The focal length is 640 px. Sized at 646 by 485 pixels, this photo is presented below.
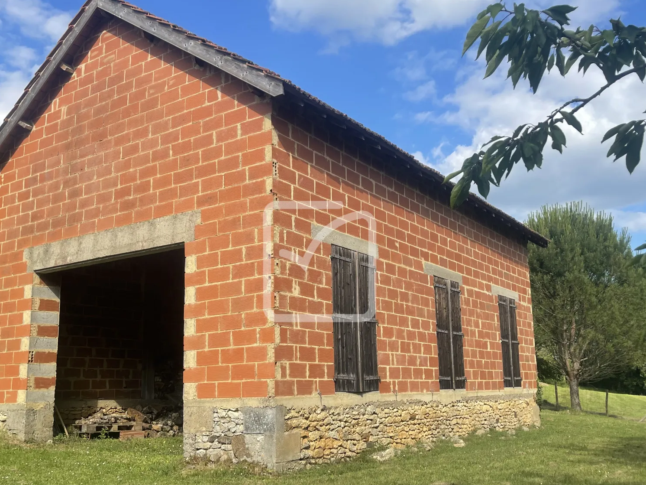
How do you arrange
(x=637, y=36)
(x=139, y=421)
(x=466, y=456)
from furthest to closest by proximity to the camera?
(x=139, y=421), (x=466, y=456), (x=637, y=36)

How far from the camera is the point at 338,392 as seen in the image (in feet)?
29.8

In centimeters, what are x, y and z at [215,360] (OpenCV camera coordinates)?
(-144, 158, 846)

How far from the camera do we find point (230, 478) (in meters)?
7.44

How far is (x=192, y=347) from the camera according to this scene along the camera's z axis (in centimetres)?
875

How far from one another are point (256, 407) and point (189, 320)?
5.64ft

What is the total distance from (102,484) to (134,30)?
721 centimetres

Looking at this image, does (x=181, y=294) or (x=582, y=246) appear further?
(x=582, y=246)

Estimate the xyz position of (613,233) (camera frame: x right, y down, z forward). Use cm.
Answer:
(1248, -38, 2739)

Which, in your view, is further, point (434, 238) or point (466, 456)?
point (434, 238)

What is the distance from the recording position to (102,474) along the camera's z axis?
780 centimetres

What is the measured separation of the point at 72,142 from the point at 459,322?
26.6 ft

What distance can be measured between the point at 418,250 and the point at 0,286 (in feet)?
25.2

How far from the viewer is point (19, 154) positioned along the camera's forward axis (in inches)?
468

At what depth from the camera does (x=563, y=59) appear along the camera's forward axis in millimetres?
2778

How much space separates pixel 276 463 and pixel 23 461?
3.75 metres

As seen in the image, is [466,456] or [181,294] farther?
[181,294]

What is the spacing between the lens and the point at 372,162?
1091cm

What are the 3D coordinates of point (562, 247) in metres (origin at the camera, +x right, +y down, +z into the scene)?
(9.88, 0.20, 26.32)

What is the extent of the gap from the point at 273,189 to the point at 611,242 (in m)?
22.5

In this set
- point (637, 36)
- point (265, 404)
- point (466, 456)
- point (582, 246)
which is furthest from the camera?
point (582, 246)

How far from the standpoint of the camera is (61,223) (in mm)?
10803

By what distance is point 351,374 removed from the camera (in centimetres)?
936
